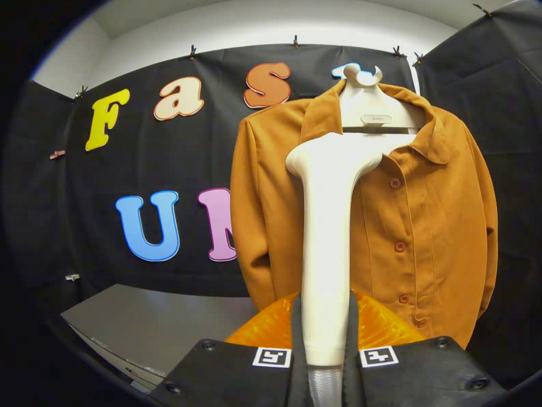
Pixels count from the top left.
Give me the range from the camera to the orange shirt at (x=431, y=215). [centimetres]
26.8 cm

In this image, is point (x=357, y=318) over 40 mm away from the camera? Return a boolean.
true

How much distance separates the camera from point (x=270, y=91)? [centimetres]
83.6 cm

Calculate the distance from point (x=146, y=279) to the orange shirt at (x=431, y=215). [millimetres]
1075 mm

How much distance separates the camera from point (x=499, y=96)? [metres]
0.358 m

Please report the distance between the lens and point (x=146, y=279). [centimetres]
85.2 cm

